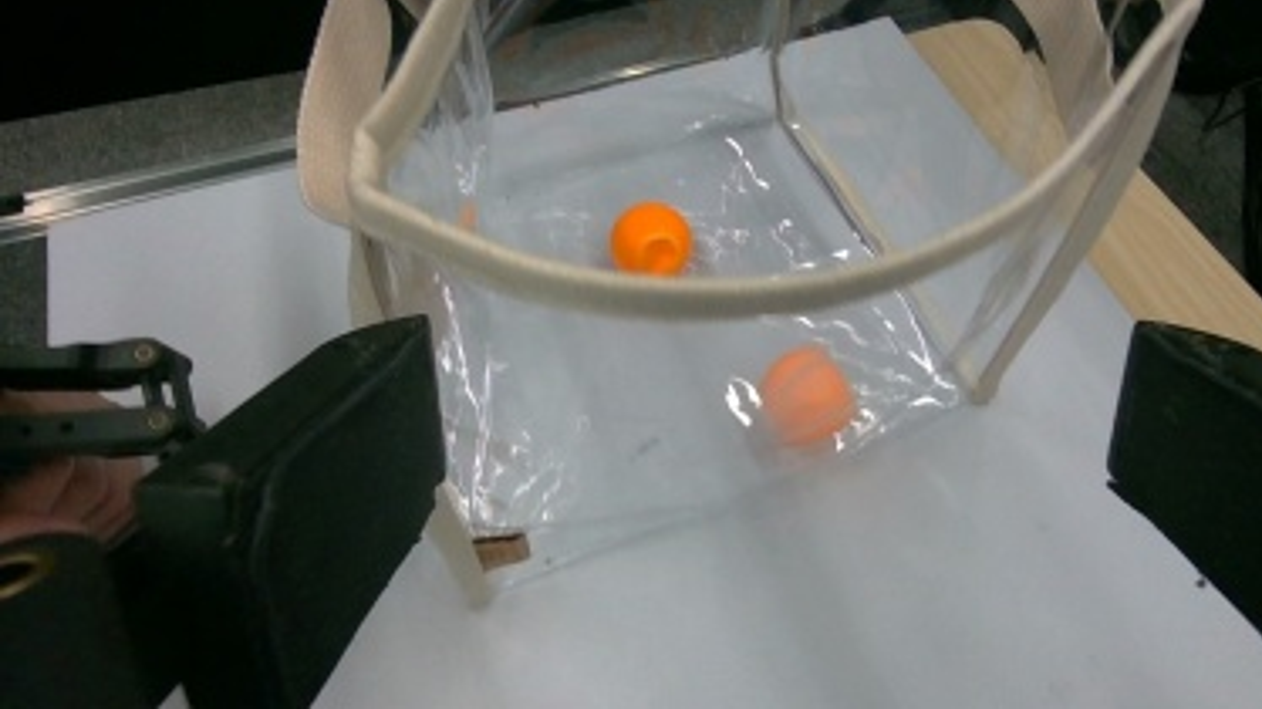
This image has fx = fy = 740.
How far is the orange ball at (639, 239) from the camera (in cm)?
35.1
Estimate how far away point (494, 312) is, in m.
0.36
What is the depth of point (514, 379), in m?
0.34
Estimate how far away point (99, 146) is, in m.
1.23
